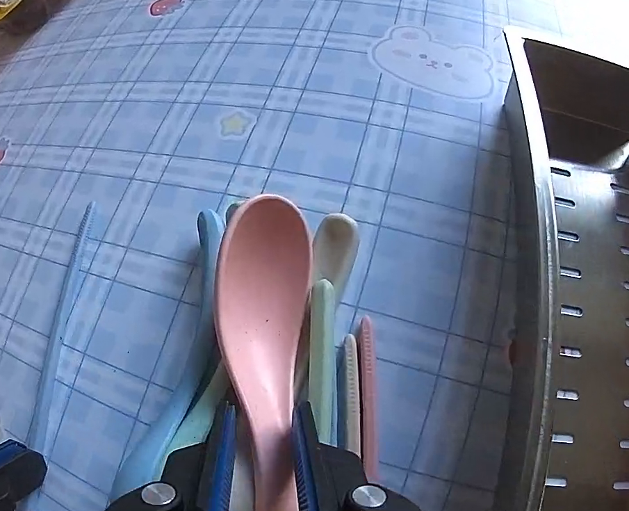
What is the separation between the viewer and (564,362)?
0.137m

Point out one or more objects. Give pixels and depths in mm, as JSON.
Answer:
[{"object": "steel tray", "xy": [535, 329], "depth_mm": 113}, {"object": "matte pink spoon", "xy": [264, 329], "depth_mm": 131}]

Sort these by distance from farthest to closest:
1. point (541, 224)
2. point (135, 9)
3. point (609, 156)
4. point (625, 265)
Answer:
point (135, 9), point (609, 156), point (625, 265), point (541, 224)

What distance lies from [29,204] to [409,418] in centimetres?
21.6

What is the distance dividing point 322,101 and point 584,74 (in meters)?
0.128

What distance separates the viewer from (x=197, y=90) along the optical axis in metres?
0.211

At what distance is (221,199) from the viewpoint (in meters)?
0.181

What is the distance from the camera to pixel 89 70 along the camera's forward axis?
0.778ft

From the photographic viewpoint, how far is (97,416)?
0.147 m

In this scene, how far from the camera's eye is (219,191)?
18.2 cm

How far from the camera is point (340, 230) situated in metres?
0.152

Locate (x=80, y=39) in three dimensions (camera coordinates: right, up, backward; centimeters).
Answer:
(-16.8, 16.9, -25.8)

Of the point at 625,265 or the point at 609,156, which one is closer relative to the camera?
the point at 625,265

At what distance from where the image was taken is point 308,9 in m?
0.231

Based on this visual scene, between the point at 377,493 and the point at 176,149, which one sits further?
the point at 176,149

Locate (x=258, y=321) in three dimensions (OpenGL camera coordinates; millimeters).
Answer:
(-17, -20, -130)

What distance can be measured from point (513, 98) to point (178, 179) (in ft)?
0.512

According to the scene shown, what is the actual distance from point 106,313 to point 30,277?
5.5 cm
